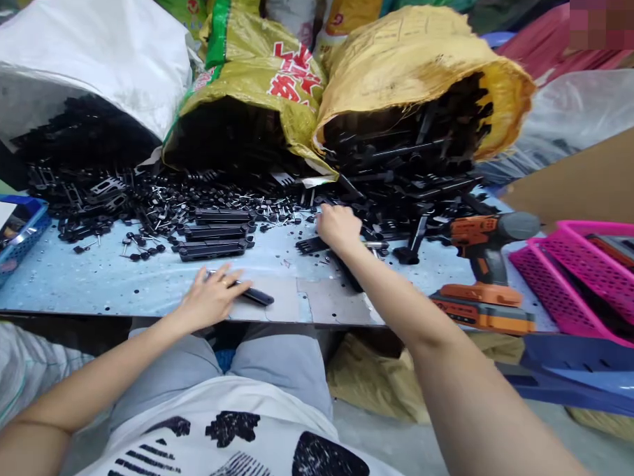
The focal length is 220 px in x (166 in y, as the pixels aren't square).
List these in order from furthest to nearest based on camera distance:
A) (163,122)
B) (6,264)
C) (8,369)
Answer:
(163,122) → (6,264) → (8,369)

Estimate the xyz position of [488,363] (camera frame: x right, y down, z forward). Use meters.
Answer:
(0.171, 0.182, 0.319)

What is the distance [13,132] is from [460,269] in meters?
1.11

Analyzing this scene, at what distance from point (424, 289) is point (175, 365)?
20.94 inches

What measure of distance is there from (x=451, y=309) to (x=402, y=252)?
16.4 centimetres

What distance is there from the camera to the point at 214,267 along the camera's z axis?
393mm

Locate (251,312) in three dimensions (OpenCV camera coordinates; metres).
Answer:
(-0.117, 0.183, 0.388)

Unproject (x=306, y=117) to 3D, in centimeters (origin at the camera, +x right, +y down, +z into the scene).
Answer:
(-2.8, -34.0, 50.7)

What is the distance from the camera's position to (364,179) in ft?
2.01

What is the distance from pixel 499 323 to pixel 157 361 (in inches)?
21.46

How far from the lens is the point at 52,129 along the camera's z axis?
377mm

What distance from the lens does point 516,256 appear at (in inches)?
29.16

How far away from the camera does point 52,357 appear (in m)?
0.28

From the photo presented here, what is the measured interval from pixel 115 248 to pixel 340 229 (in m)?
0.45

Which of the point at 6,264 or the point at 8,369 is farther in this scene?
the point at 6,264

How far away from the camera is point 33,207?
269 millimetres

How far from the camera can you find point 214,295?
0.31 metres

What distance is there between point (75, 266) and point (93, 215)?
0.15 metres

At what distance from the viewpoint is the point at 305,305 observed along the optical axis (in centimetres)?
44.3

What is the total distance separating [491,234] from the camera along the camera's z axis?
49.4 centimetres

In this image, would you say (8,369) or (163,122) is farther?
(163,122)

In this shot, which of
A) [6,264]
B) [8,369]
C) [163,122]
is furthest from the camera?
[163,122]
